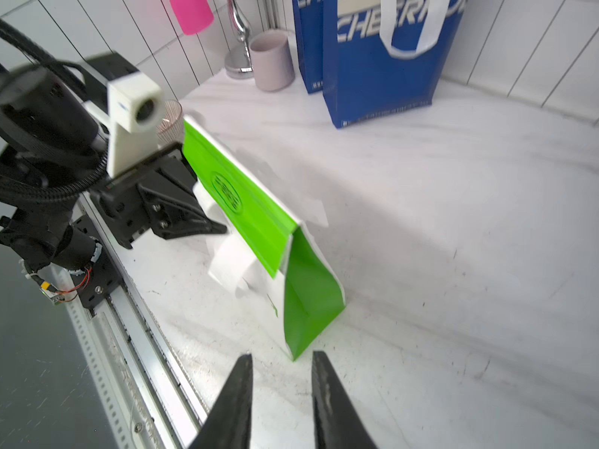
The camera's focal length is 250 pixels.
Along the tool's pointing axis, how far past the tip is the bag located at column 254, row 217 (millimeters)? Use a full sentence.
Depth-wise, along the approach, the bag located at column 254, row 217 lies in front of the fingers by 60 mm.
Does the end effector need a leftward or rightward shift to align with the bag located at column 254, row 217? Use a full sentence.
The bag located at column 254, row 217 lies to the gripper's left.
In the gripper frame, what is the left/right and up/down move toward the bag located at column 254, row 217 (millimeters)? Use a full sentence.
The sideways and vertical offset from the gripper's axis to the bag located at column 254, row 217 is 15 mm left and 30 mm up.
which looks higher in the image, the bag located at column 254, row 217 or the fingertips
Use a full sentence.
The bag located at column 254, row 217 is higher in the image.
